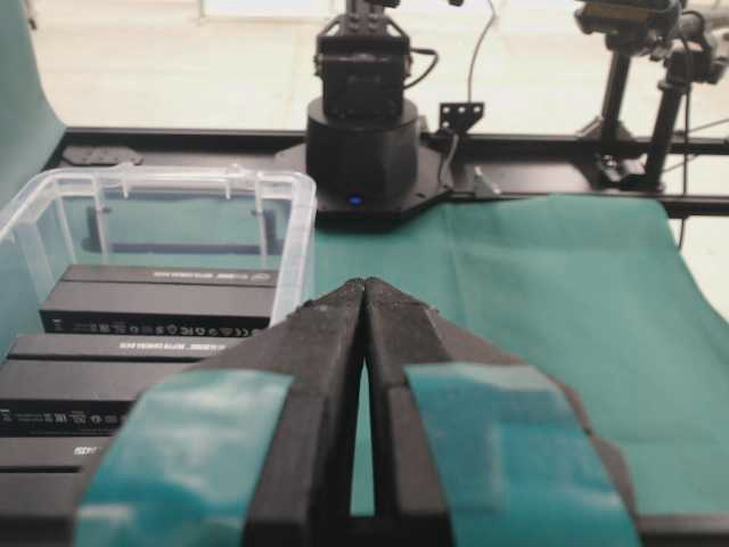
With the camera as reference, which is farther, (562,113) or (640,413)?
(562,113)

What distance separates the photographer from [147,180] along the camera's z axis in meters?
0.530

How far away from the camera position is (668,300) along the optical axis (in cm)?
69.0

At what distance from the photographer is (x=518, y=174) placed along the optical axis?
920mm

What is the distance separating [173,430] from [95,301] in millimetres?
413

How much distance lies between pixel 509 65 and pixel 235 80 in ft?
4.759

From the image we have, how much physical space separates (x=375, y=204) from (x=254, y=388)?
2.355 ft

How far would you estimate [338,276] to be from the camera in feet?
2.348

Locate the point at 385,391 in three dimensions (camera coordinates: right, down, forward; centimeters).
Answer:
(0.5, 1.7, 9.9)

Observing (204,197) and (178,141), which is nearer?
(204,197)

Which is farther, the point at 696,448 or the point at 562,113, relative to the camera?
the point at 562,113

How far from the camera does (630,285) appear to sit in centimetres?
71.2

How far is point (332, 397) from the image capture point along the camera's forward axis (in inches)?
3.91

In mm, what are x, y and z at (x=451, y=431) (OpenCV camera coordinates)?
(12, 20, 89)

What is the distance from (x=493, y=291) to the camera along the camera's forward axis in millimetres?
697

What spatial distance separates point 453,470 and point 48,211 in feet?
1.599

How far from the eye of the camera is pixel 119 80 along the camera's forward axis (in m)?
3.814

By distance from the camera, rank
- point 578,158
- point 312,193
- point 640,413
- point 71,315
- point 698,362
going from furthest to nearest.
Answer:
point 578,158
point 698,362
point 640,413
point 312,193
point 71,315

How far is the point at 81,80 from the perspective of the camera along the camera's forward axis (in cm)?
380.2

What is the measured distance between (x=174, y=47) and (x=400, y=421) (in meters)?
4.573

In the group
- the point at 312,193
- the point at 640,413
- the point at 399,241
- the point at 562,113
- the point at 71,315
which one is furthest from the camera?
the point at 562,113

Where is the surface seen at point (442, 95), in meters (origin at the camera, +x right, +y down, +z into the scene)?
(0.413, -0.789, 3.311)

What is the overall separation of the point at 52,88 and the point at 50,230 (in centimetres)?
356.9
